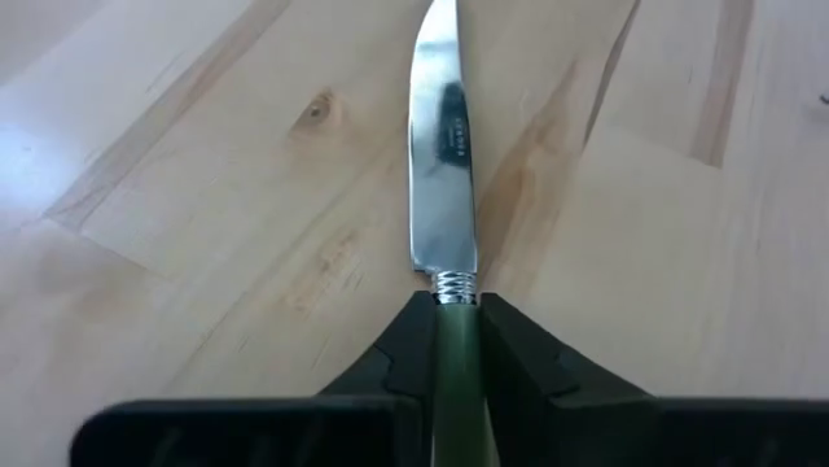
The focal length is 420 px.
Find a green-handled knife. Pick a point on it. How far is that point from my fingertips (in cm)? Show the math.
Where the fingertips would meet: at (457, 310), depth ≈ 11.0 cm
Green-handled knife: at (442, 199), depth ≈ 9.7 cm
Forward = object depth - fingertip depth = 9.7 - 11.0 = -1.3 cm
Right of the fingertips ≈ -0.5 cm
Down from the fingertips ≈ -2.8 cm
Straight-line distance = sqrt(forward^2 + right^2 + down^2) = sqrt((-1.3)^2 + (-0.5)^2 + (-2.8)^2) = 3.1 cm
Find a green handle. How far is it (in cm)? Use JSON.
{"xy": [459, 384], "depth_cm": 8.4}
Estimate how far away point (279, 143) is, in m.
0.110
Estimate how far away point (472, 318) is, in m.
0.089
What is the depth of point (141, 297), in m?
0.094
